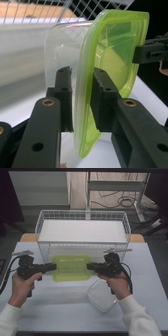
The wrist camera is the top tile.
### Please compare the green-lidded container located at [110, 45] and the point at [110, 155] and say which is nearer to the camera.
Pretty sure it's the green-lidded container located at [110, 45].

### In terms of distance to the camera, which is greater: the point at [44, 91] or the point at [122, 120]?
Probably the point at [44, 91].

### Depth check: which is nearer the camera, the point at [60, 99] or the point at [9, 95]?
the point at [60, 99]

